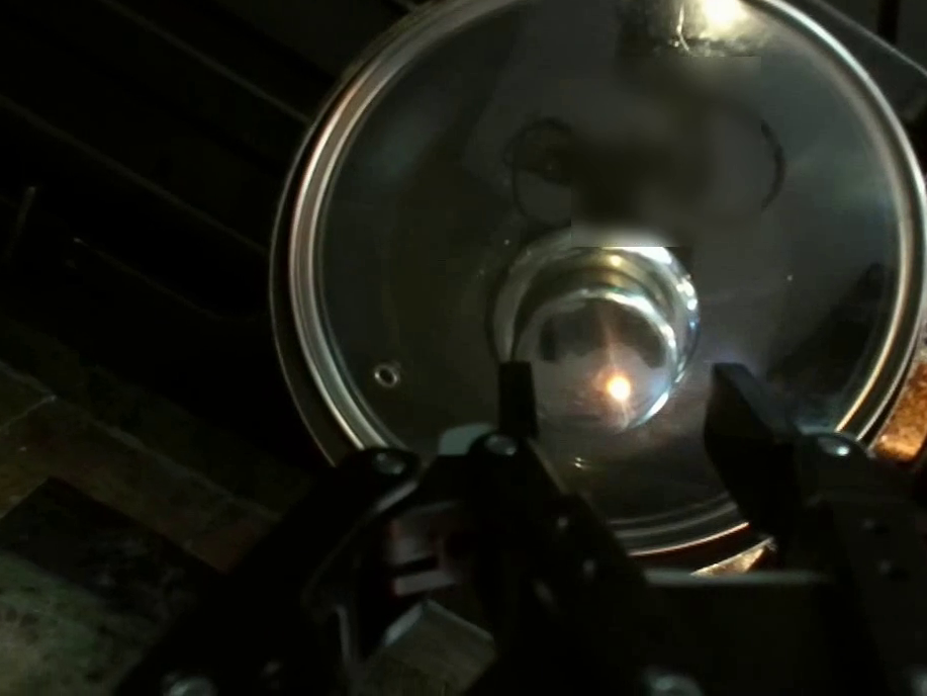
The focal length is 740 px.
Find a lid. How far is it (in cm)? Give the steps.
Pixel: (606, 191)
Edge pixels: (321, 124), (910, 353)
Span in the image = √((910 - 321)² + (353 - 124)²) = 632 px
Physical span ≈ 17.4 cm
Distance = focal length × physical span / span in the image = 740 × 17.4 / 632 = 20.4 cm
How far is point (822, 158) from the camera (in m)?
0.20
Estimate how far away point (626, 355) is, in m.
0.20
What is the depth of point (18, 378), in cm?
36.1
